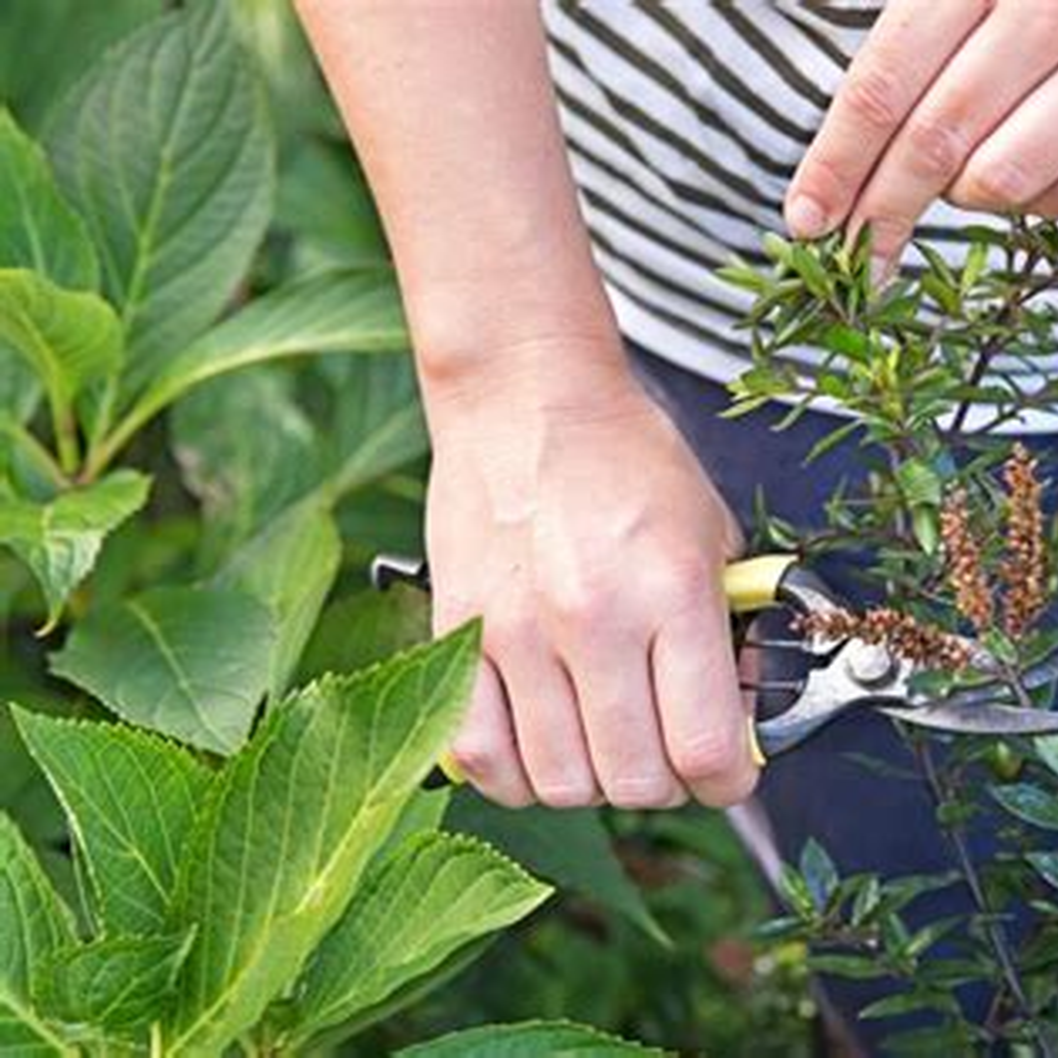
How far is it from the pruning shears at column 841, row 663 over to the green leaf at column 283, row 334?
Around 388 millimeters.

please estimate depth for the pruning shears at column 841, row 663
Around 1196 millimeters.

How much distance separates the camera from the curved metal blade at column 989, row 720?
Around 1166 millimeters.

